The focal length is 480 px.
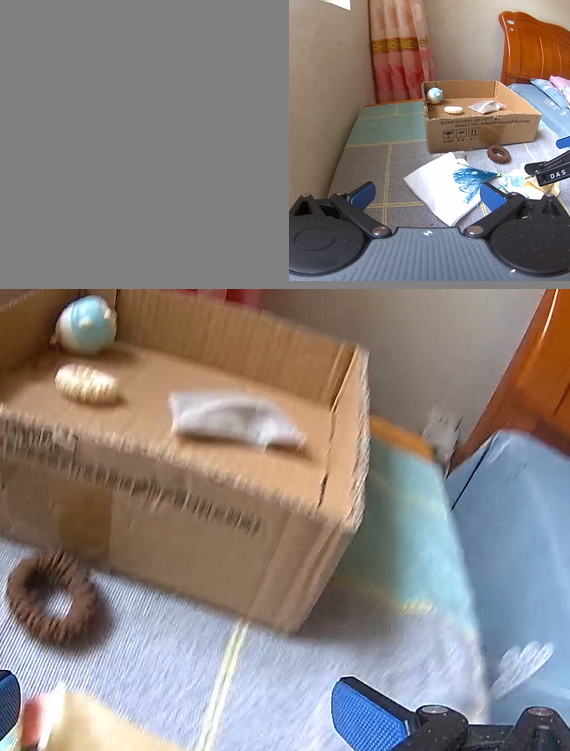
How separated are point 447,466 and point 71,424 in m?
1.080

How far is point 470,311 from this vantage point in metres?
1.033

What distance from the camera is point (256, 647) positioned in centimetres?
22.9

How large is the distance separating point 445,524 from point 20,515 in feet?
0.994

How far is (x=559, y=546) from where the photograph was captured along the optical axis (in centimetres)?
69.4

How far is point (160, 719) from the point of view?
0.615 feet

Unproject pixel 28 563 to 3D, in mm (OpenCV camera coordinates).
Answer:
(-118, 19, 201)

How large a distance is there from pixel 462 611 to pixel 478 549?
658 mm

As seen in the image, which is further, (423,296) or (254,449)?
(423,296)

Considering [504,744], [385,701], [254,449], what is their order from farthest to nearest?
1. [254,449]
2. [385,701]
3. [504,744]

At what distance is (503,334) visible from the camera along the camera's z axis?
3.451 ft

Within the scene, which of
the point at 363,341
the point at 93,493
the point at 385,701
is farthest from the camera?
the point at 363,341

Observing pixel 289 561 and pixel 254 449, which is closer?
pixel 289 561

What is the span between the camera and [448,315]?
1.048 meters

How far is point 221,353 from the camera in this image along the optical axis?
40.0cm

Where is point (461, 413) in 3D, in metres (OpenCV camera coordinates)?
(0.472, -0.282, 1.202)

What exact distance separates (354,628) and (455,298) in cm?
103.6

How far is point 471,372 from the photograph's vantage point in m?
1.129

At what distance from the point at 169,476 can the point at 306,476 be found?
141 mm

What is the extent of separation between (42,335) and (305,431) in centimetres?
22.5

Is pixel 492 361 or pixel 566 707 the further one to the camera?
pixel 492 361

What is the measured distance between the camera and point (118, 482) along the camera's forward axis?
0.621 ft

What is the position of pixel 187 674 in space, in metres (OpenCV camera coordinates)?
(-0.042, 0.070, 0.207)
